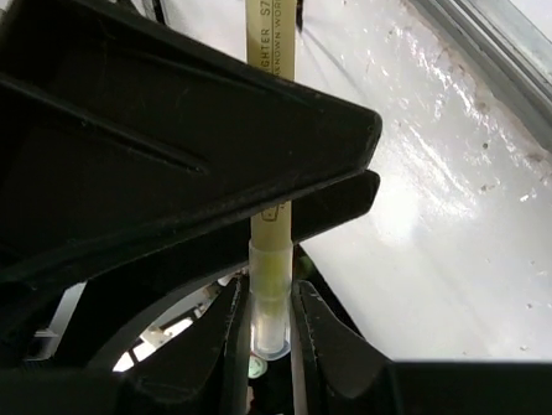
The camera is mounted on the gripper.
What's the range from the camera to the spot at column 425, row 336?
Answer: about 58.7 centimeters
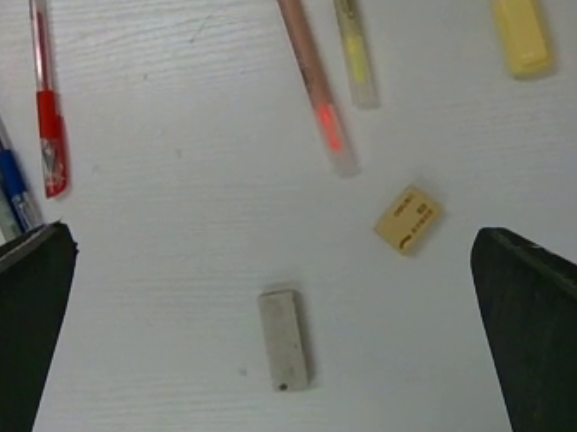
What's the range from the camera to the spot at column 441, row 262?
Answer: about 37.5 centimeters
